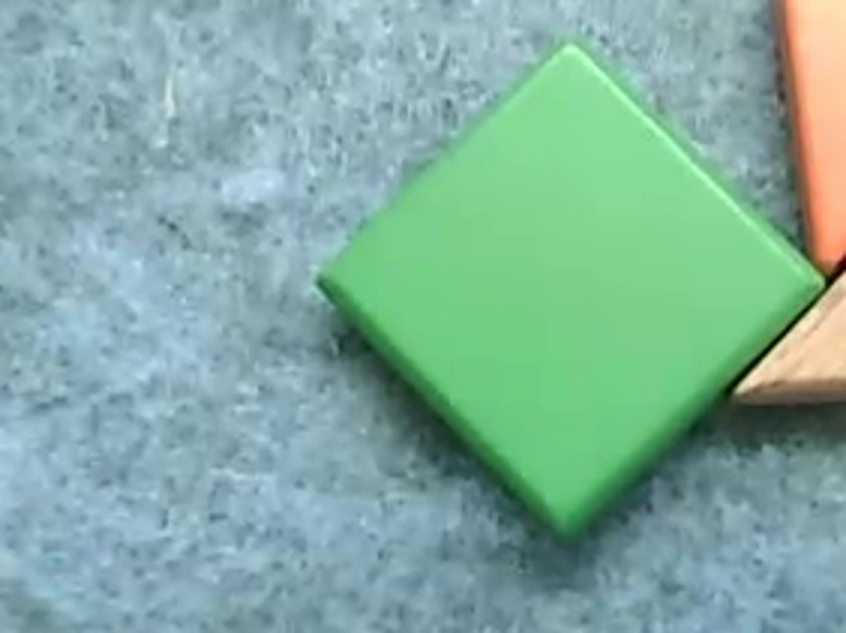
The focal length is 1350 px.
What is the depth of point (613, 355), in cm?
12.7
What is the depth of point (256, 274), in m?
0.138
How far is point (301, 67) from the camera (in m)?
0.140
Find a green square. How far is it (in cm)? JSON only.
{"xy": [565, 283], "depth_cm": 12.8}
